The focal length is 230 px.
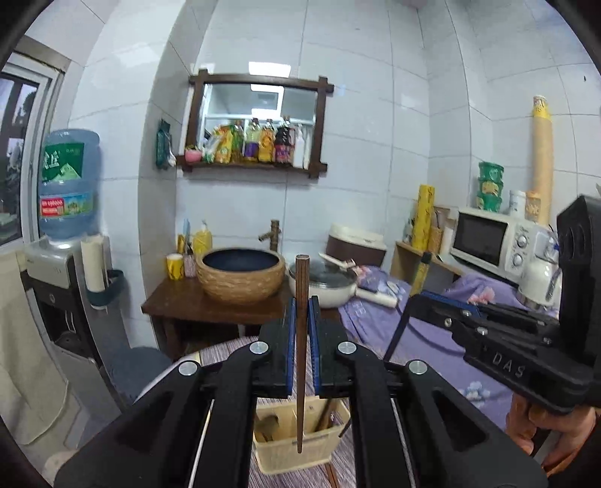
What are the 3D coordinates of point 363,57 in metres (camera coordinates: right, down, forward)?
(0.381, -1.133, 1.041)

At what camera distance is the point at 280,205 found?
118.9 cm

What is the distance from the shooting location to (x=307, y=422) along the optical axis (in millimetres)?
304

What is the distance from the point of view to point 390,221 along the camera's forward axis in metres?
1.32

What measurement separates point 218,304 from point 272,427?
0.66 metres

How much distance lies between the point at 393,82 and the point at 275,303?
4.717 feet

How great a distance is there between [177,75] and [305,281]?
3.880 feet

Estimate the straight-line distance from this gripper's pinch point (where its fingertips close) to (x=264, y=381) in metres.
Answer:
0.07

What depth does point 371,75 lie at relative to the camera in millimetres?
1080

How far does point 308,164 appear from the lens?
1.11 meters

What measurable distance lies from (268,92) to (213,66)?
0.37 meters

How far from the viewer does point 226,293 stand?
0.81 m

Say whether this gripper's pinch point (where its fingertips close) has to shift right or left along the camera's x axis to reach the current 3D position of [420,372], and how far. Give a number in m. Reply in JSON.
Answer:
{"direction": "right", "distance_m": 0.040}

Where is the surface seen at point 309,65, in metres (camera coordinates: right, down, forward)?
(0.048, -0.996, 1.018)

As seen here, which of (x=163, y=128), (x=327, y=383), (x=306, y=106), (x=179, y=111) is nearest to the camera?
(x=327, y=383)

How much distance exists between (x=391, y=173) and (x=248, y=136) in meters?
0.83

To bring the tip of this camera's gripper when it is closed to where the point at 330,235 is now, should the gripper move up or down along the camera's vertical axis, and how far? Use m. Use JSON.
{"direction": "up", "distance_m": 0.070}

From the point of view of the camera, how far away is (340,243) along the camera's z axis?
3.467 ft

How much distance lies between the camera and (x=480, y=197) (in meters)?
0.84

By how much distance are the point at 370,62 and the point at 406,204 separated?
0.94 meters

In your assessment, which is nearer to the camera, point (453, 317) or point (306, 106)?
point (453, 317)

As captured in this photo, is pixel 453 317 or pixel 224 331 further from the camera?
pixel 224 331

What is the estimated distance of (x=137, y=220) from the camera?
0.71 metres

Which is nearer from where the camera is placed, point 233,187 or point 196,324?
point 196,324

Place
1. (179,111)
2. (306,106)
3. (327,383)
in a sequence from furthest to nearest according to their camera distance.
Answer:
(306,106), (179,111), (327,383)

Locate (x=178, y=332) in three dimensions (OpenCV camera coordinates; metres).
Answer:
(-0.505, 0.375, 0.813)

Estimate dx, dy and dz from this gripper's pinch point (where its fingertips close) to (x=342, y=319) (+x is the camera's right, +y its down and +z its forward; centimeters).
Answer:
(16.4, 26.4, 72.8)
